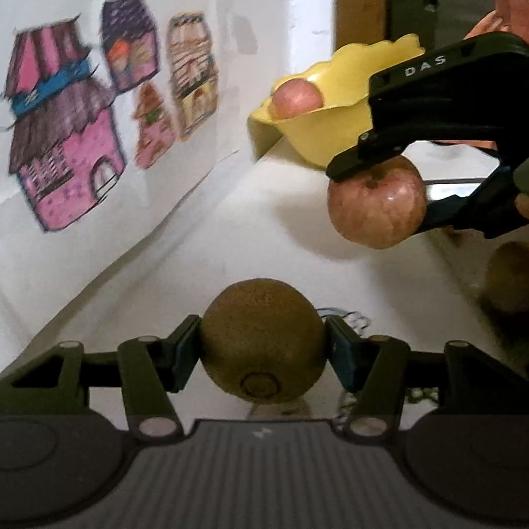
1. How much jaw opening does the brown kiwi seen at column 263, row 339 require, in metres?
approx. 0.045 metres
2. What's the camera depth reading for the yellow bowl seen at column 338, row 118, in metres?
approx. 0.333 metres
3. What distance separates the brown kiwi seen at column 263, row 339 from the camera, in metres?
approx. 0.118 metres
